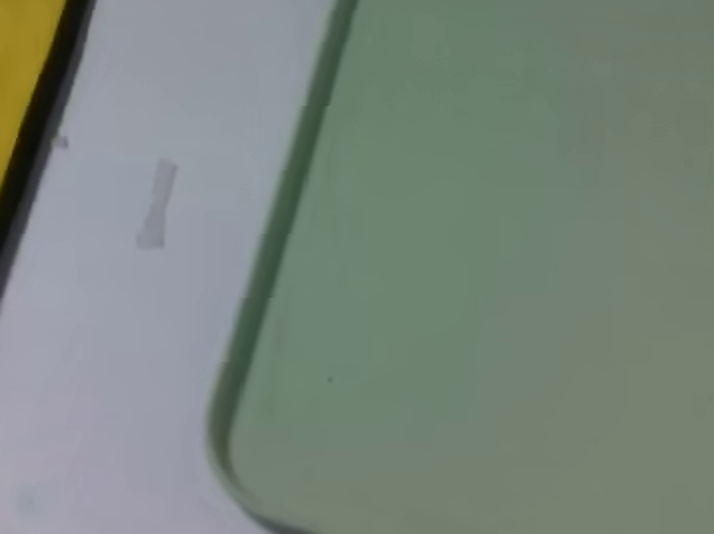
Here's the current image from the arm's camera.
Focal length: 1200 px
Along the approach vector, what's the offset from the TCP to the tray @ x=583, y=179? 35.6 cm.
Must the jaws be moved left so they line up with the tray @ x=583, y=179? No.
